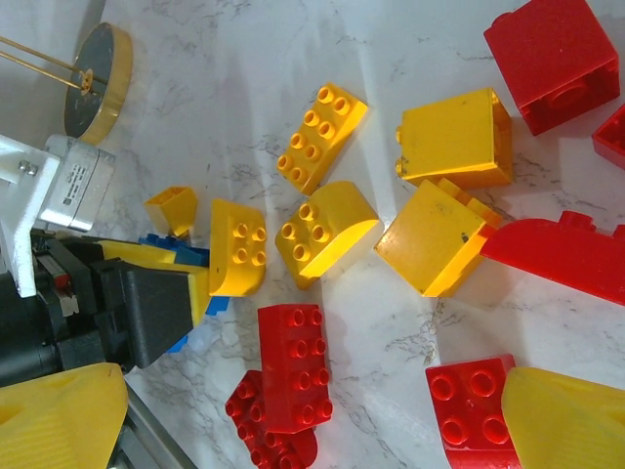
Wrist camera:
Let me know the depth of the eight-stud yellow brick at pixel column 335, row 114. I need it in cm.
22.6 centimeters
length the eight-stud yellow brick at pixel column 335, row 114 please
I need it in cm.
6.2 centimeters
How far apart, point to point, are the eight-stud yellow brick at pixel column 335, row 114 and the red lego at pixel column 557, row 58? I need it in cm.
11.7 centimeters
